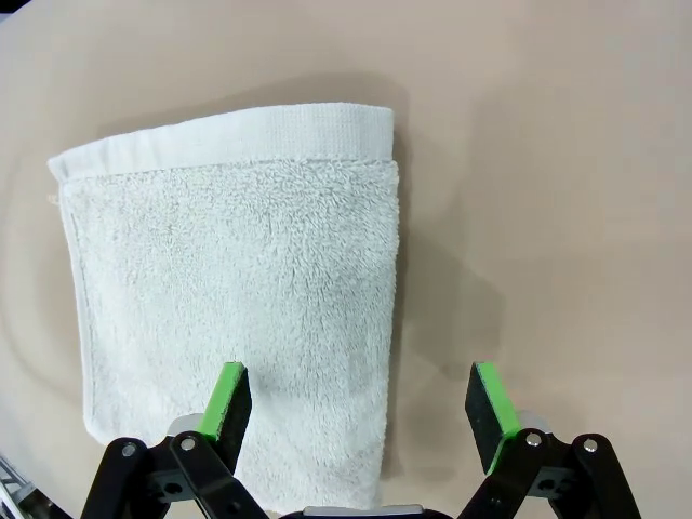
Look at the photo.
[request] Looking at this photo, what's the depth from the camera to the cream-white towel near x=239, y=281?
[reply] approx. 15 cm
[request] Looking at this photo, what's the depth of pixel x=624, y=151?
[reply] approx. 11 cm
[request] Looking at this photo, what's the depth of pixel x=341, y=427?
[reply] approx. 15 cm
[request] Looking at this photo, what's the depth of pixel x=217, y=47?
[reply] approx. 15 cm
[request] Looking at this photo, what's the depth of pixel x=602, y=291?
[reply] approx. 13 cm
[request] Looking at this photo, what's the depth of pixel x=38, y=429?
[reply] approx. 31 cm
